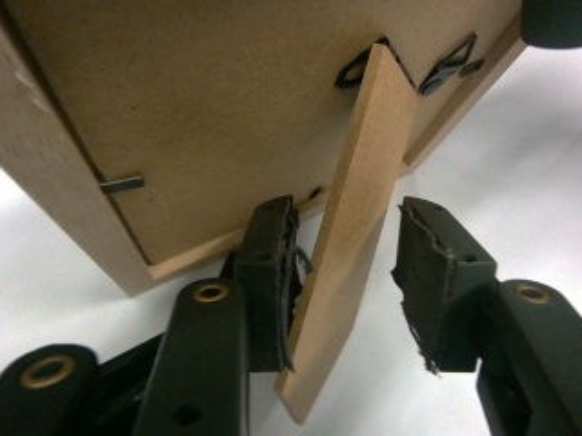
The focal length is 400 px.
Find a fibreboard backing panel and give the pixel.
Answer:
[199, 100]

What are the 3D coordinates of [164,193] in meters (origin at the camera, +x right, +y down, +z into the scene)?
(-0.029, -0.006, 0.092)

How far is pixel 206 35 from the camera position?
61 mm

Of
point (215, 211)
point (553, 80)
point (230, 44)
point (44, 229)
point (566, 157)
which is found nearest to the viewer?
point (230, 44)

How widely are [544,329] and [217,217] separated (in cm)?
8.6

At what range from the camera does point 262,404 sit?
11.5 centimetres

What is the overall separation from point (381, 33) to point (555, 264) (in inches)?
5.07

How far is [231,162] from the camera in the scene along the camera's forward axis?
0.095 m

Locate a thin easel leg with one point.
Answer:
[344, 237]

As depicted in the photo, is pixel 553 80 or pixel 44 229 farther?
pixel 553 80

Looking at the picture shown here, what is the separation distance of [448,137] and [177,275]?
5.13 inches

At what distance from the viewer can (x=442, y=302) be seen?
0.070 m

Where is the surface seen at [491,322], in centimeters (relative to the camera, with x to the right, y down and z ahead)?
(3.4, 1.8, 6.5)

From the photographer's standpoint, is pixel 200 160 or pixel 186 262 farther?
pixel 186 262

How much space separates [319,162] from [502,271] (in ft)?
0.281

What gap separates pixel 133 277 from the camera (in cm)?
11.5

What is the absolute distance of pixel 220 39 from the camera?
0.063m

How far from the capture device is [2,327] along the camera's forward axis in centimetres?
11.9

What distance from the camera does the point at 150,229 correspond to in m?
0.102
